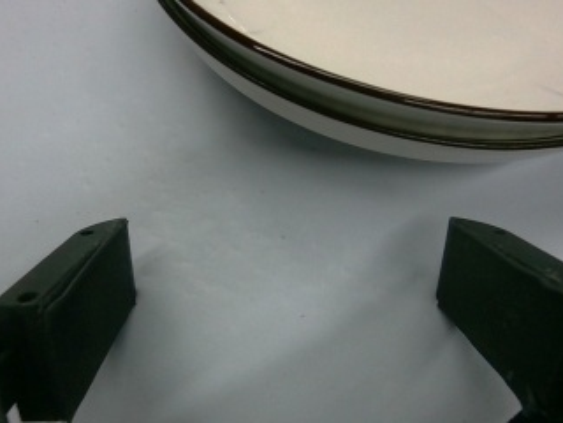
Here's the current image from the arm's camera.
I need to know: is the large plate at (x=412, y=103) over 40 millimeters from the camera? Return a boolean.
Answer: true
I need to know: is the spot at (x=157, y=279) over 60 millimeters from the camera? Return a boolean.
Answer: true
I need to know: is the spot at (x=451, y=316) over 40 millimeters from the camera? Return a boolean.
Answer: true
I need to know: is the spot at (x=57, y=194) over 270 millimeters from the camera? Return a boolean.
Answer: false
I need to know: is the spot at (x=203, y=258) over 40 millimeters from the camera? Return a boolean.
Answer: true
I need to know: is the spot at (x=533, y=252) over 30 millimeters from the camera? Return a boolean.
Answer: true
